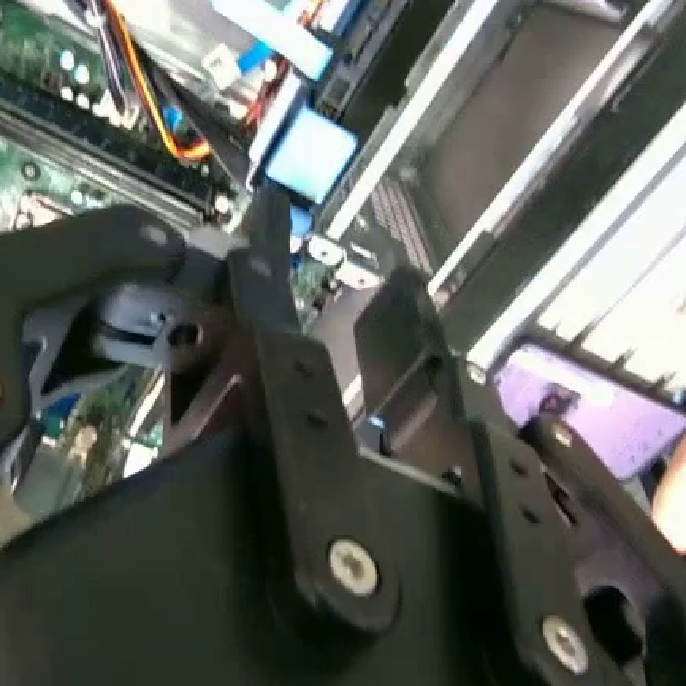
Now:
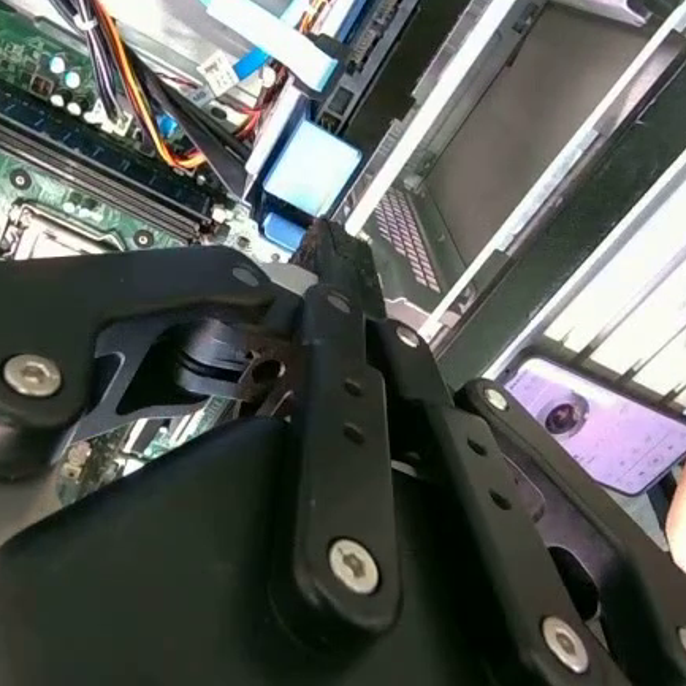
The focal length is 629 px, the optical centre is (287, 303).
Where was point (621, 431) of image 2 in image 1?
[612, 418]
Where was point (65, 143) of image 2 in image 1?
[74, 135]
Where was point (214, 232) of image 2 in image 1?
[217, 221]
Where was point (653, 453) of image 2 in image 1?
[643, 439]
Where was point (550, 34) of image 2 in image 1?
[539, 30]
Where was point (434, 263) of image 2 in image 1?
[429, 249]
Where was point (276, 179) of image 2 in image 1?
[277, 165]
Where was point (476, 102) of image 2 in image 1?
[469, 96]
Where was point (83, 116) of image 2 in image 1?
[91, 109]
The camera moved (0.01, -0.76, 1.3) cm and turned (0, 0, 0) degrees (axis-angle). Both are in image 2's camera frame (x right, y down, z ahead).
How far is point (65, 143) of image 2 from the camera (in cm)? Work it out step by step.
In image 1: (74, 135)
Lens distortion: small
Without the rotation = (74, 135) rotated by (0, 0, 0) degrees = (74, 135)
Shift in x = 74 − 65 = 9 px, too small to triangulate
Depth ≈ 31.0 cm
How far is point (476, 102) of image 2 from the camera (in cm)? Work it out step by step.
In image 1: (469, 96)
Lens distortion: small
Without the rotation = (469, 96) rotated by (0, 0, 0) degrees = (469, 96)
Shift in x = 469 − 476 = -7 px, too small to triangulate
Depth ≈ 33.4 cm
